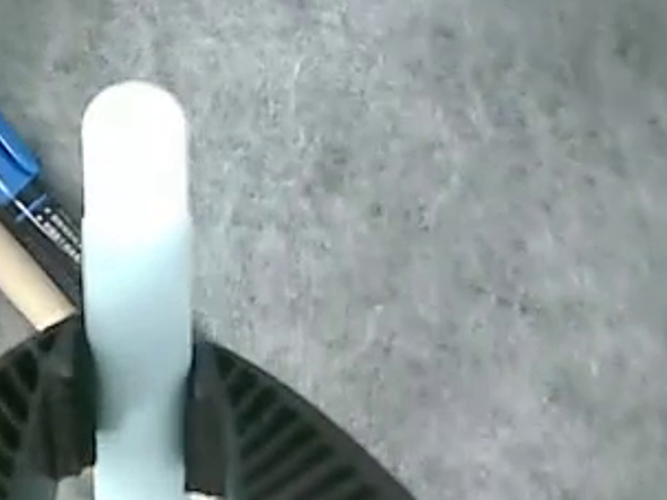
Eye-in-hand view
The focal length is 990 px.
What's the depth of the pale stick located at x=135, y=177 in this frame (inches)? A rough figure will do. 4 in
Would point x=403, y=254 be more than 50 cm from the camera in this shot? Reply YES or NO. NO
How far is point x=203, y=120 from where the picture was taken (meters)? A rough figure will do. 0.24 m
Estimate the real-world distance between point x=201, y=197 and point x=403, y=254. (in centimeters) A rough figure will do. 5 cm
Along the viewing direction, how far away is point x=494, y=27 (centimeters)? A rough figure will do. 25 cm
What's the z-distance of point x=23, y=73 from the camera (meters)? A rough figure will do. 0.24 m
